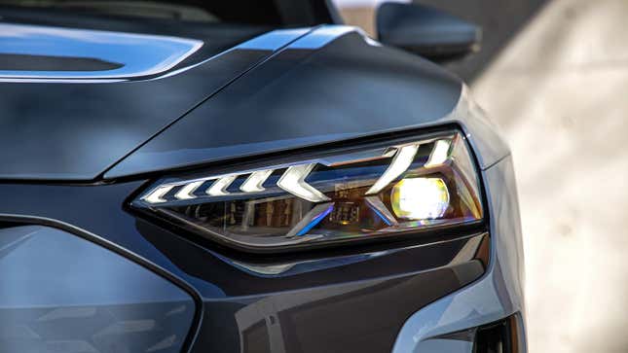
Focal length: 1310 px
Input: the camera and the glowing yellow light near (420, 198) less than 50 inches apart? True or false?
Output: False
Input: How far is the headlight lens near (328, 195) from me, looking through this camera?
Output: 177.7 centimetres
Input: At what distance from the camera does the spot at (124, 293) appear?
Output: 164.2 centimetres
